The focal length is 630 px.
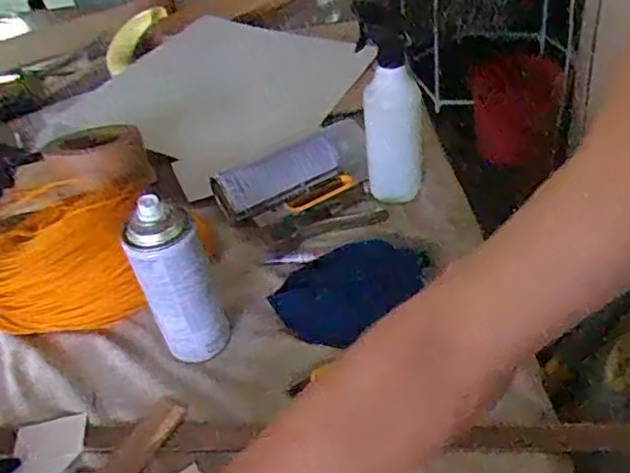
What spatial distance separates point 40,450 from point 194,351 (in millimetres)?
160

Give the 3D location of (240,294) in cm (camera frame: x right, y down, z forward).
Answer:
(-8.1, 6.4, 70.6)

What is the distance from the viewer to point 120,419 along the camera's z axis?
2.018 feet

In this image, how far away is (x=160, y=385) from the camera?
0.629 metres

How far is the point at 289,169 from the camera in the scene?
81.7cm

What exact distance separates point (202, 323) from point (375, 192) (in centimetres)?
28.7

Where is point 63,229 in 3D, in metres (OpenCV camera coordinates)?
(-0.259, -0.006, 0.679)

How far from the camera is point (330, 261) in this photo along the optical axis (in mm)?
732

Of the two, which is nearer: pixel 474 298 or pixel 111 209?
pixel 474 298

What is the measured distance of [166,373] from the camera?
2.094 feet

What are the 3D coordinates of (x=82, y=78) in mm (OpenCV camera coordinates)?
(-417, -285, 1192)

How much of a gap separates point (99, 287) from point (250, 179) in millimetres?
227

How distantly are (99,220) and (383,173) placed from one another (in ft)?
1.090

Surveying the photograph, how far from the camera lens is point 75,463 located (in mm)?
577

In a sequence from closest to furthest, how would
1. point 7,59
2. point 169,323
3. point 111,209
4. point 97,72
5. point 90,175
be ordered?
point 169,323 → point 111,209 → point 90,175 → point 97,72 → point 7,59

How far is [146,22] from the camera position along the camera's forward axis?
115.0 centimetres

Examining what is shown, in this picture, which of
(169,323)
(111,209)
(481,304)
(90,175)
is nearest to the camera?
(481,304)

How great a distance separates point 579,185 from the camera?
11.47 inches

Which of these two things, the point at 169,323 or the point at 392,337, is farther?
the point at 169,323

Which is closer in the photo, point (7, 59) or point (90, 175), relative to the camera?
point (90, 175)

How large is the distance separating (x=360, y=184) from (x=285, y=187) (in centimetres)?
10.2

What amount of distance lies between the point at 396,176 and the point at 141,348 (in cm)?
36.2

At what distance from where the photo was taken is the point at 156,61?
3.935 ft
